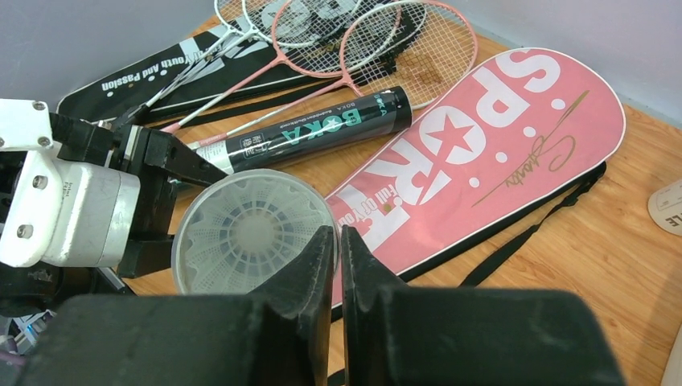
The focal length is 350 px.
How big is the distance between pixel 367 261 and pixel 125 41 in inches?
29.08

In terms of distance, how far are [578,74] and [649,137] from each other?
0.142 m

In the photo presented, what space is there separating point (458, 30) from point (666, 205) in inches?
16.31

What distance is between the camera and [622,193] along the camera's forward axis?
496 mm

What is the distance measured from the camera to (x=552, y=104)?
1.786ft

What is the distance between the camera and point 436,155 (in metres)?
0.528

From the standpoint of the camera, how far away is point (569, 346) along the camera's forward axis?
3.1cm

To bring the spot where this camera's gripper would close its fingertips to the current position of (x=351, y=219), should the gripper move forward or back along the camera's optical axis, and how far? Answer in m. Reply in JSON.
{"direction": "forward", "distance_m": 0.336}

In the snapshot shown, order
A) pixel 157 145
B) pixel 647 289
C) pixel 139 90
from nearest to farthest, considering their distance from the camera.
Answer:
1. pixel 157 145
2. pixel 647 289
3. pixel 139 90

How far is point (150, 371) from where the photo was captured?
0.099 feet

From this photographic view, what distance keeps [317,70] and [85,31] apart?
398 millimetres

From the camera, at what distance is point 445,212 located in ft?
1.595

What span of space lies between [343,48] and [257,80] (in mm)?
159

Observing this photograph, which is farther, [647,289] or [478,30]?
[478,30]

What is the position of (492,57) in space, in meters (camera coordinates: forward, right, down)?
(0.575, 0.261, -0.224)

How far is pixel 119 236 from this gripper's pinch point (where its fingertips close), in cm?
9.0

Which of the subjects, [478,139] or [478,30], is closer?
[478,139]

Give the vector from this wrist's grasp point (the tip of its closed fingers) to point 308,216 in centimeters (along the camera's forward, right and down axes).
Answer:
(-0.1, -0.6, -0.7)

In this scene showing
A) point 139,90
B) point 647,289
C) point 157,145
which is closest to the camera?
point 157,145

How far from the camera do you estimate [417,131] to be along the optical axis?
1.791 feet

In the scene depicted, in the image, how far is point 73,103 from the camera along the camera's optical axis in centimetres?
60.5

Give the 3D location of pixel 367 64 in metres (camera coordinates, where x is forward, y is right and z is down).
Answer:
(0.592, 0.051, -0.217)

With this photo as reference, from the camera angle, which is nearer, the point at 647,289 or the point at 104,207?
the point at 104,207

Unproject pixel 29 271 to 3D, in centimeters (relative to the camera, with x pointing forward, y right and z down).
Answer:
(36.4, -32.9, 8.6)

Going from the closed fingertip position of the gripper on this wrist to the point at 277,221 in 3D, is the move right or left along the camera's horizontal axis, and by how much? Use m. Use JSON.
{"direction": "left", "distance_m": 0.020}

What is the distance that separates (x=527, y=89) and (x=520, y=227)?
23.4cm

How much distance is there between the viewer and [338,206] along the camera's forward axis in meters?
0.495
